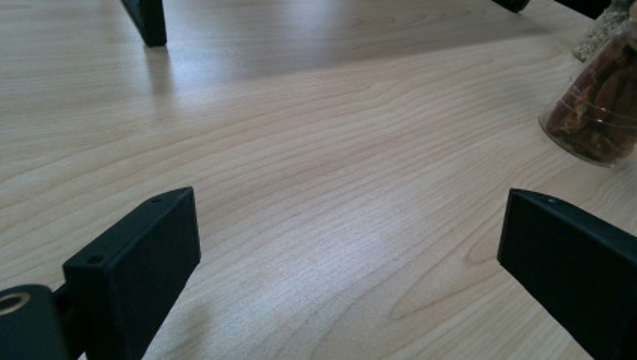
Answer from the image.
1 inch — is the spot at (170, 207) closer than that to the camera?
no
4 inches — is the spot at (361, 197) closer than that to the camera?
no
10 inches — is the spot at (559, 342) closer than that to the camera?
yes
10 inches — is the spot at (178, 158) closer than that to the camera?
yes
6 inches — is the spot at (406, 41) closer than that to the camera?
no
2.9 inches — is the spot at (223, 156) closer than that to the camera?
no
